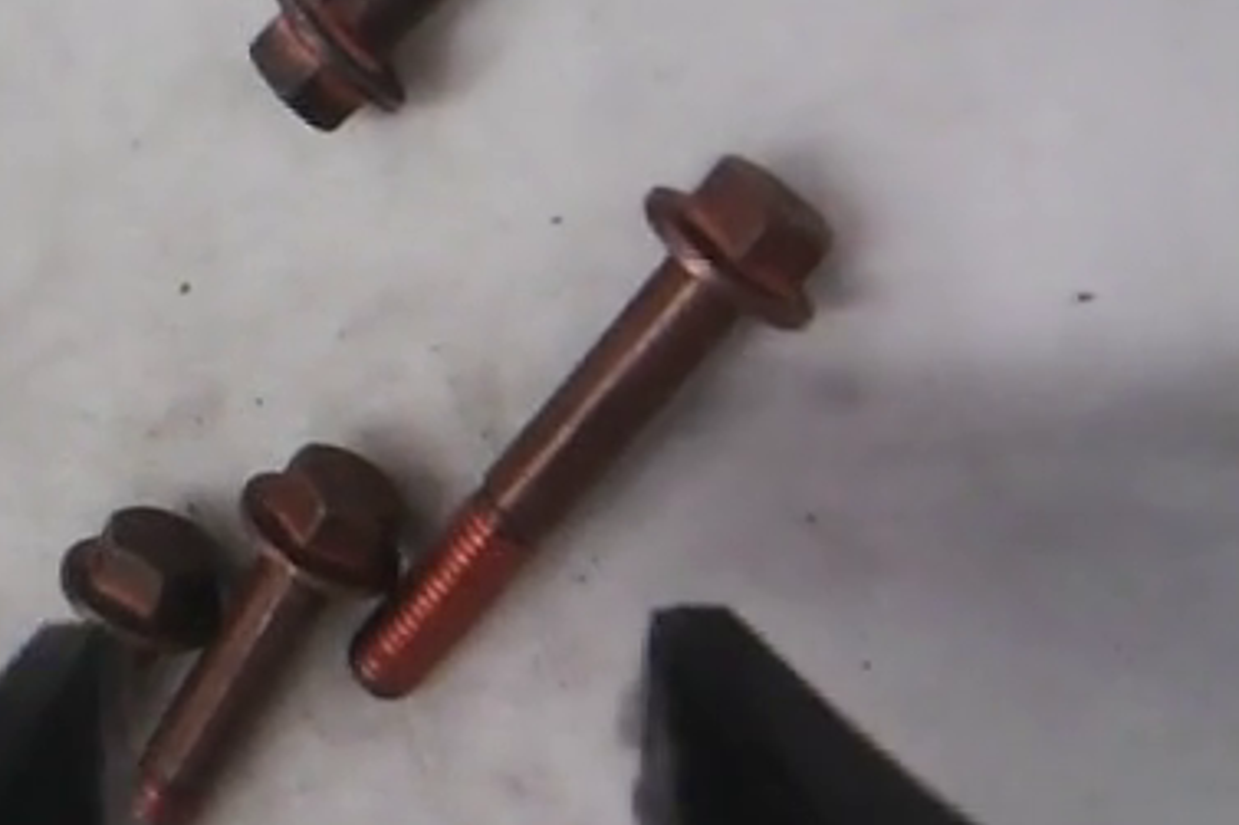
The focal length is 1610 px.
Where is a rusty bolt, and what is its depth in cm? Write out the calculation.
Pixel: (146, 576)
Opposite edges: (94, 538), (218, 623)
Apparent size = √((218 − 94)² + (623 − 538)²) = 150 px
Real size ≈ 1.8 cm
Distance = focal length × real size / apparent size = 1610 × 1.8 / 150 = 19.3 cm
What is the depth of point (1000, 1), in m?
0.162
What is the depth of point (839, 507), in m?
0.170
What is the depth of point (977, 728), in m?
0.164
